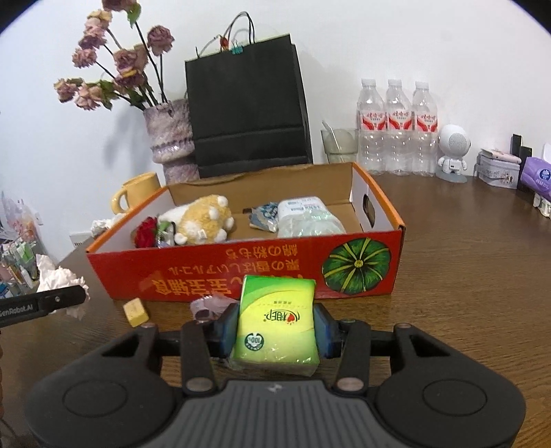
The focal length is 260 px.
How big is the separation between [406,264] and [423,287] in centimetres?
4.2

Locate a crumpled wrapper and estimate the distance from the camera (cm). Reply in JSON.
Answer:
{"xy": [210, 307], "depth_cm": 23.0}

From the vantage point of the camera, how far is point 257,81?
44.7 centimetres

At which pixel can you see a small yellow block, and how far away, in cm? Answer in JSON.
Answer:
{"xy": [136, 312], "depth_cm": 23.7}

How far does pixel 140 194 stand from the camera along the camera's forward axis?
1.758 feet

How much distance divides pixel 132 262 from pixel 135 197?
38.0 centimetres

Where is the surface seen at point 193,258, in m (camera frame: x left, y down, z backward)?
(0.076, 0.010, -0.222)

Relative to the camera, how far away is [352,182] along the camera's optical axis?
0.39 m

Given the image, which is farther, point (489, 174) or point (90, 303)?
point (489, 174)

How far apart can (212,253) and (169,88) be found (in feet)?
2.10

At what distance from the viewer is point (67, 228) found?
3.351 feet

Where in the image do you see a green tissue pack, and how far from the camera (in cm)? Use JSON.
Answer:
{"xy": [277, 303], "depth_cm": 14.5}

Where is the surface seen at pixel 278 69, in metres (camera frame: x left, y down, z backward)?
(-0.002, -0.356, -0.422)

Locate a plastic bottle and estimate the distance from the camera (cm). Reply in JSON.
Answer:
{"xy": [307, 220], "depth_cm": 27.6}

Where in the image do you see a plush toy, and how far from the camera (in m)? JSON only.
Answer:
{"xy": [203, 223], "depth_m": 0.305}

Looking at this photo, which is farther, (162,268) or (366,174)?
(366,174)

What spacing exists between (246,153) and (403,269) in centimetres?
41.3

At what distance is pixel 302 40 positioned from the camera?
0.46m

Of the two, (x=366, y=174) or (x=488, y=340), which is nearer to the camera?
(x=488, y=340)

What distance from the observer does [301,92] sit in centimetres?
46.9

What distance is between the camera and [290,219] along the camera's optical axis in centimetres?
29.5

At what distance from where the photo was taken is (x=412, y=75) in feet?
1.46

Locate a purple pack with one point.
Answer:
(539, 175)
